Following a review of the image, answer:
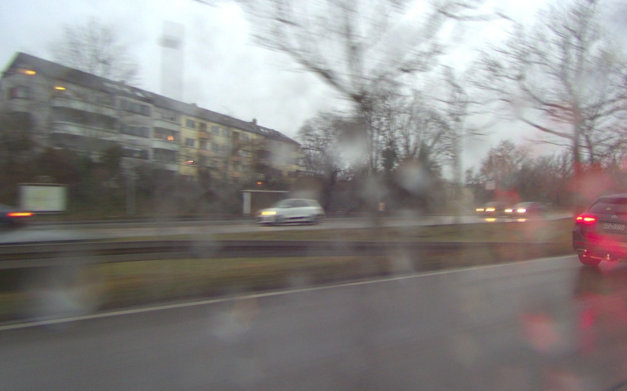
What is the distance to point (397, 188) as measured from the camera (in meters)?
44.1

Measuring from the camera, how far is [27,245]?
5380 millimetres

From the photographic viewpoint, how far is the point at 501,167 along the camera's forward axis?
54766 mm

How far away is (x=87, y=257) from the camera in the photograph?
580 cm

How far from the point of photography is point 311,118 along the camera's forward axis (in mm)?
39693

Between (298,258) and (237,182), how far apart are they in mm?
29381

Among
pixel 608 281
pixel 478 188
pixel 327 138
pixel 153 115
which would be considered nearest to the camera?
pixel 608 281

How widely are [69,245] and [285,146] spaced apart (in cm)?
3239

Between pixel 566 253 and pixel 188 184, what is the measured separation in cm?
3434

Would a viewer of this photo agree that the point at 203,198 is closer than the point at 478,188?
Yes

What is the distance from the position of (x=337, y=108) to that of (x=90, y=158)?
86.2 ft

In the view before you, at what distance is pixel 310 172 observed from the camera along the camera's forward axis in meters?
41.0

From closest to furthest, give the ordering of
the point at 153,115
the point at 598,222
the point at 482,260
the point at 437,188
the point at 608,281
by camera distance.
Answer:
1. the point at 608,281
2. the point at 598,222
3. the point at 482,260
4. the point at 437,188
5. the point at 153,115

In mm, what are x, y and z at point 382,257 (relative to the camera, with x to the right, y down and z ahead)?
(1426, 1230, 7649)

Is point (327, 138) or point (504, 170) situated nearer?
point (327, 138)

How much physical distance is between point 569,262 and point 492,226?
11.8 metres

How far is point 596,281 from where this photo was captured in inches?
259

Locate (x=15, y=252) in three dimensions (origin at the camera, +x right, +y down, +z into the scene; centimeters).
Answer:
(-403, 74, 534)

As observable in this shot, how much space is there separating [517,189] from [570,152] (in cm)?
4604

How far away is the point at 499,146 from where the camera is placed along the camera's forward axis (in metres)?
53.2

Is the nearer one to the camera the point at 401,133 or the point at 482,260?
the point at 482,260

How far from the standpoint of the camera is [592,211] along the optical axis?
22.4 feet

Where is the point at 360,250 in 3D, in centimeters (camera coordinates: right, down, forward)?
(101, 113, 798)
